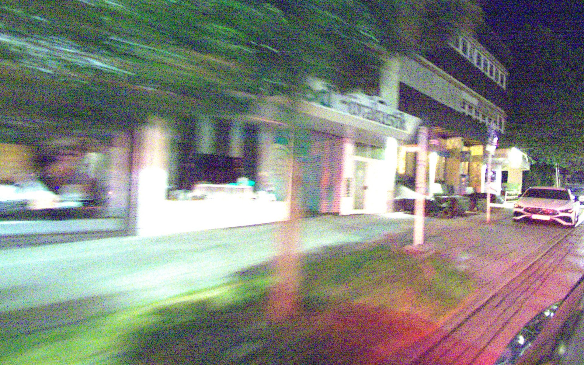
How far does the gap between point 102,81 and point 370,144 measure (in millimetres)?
11409

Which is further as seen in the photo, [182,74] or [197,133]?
[197,133]

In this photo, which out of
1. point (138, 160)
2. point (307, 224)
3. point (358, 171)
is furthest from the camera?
point (358, 171)

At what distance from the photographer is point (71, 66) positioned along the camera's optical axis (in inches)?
55.7

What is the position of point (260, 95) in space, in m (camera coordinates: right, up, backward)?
(-0.26, 0.77, -2.90)

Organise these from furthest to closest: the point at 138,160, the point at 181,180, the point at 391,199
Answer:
the point at 391,199
the point at 181,180
the point at 138,160

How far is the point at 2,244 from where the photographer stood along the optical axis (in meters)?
5.25

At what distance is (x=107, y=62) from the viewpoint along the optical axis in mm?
1488

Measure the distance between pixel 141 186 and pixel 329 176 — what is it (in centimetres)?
703

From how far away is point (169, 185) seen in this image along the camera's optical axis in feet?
23.5

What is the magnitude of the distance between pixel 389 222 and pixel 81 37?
9.56 meters

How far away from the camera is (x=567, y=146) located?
86.6 ft

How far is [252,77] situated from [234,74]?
0.12 metres

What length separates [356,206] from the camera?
11546 mm

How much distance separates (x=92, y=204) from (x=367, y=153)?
9.37m

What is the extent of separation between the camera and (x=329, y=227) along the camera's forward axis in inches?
320

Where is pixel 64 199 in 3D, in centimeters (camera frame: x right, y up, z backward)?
(-455, -40, -614)

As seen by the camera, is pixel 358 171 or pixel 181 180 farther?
pixel 358 171

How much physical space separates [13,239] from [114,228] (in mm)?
1573

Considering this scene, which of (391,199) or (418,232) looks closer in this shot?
(418,232)

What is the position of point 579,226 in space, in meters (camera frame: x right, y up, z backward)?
(10.68, -1.69, -11.05)

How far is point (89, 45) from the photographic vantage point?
135cm

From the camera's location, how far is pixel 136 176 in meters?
6.61
